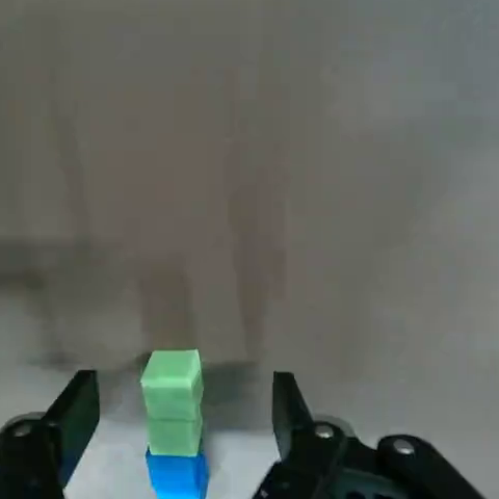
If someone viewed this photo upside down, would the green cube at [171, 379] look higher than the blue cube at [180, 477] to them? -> no
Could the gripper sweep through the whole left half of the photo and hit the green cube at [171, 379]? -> yes
